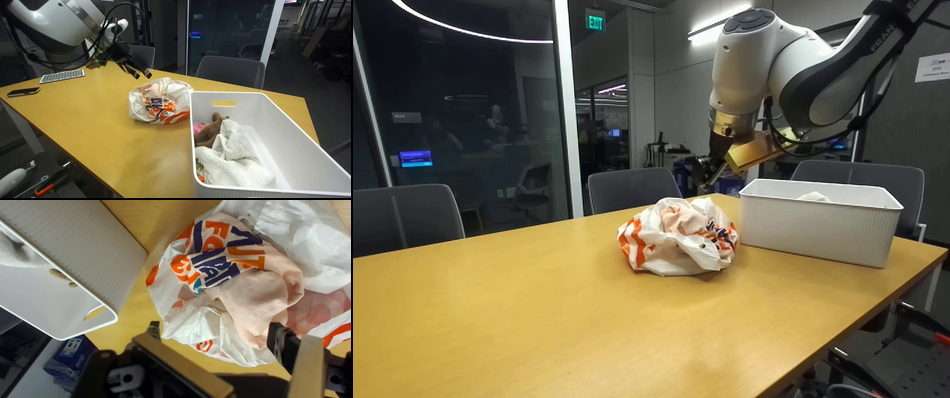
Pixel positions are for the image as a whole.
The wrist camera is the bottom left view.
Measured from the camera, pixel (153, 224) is 363 mm away.
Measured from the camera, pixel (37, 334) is 3912 mm away.
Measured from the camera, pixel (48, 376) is 3421 mm away.
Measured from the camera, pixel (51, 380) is 3471 mm away.
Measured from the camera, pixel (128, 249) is 372 mm away.
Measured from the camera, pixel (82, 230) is 314 mm away.
